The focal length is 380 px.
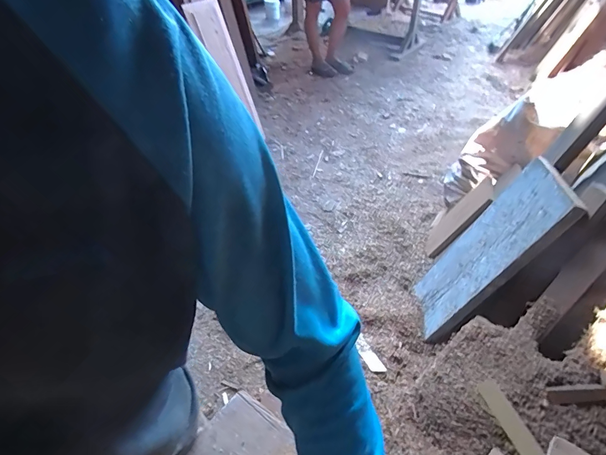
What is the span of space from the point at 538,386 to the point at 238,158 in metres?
0.987

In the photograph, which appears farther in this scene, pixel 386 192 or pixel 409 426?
pixel 386 192

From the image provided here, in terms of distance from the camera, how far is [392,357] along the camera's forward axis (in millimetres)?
1255

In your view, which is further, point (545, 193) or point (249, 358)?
point (249, 358)

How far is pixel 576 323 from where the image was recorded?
92.1cm

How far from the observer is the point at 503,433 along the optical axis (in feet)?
2.823

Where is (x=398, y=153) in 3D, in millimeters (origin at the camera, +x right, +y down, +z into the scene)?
(608, -466, 2400)

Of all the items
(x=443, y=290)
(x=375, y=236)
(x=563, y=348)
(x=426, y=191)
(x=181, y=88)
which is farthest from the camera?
(x=426, y=191)

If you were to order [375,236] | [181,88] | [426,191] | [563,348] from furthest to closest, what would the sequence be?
[426,191] > [375,236] > [563,348] > [181,88]

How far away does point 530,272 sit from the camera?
1.011 metres

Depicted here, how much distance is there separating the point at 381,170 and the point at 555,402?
5.061 ft

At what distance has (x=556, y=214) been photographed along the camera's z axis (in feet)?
3.197

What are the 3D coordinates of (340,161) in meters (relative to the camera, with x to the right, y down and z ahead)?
(0.225, -0.398, 2.287)

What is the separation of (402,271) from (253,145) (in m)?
1.408

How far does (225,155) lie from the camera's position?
0.204 m

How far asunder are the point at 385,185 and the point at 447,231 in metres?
0.574

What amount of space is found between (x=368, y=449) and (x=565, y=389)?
0.786 meters

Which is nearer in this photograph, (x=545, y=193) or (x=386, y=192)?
(x=545, y=193)

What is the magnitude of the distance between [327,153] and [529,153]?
1.240m

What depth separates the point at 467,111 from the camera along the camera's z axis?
2637mm

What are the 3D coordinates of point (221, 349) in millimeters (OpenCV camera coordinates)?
(-292, 438, 1394)

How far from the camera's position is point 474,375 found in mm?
961

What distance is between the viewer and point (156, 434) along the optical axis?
0.431 m
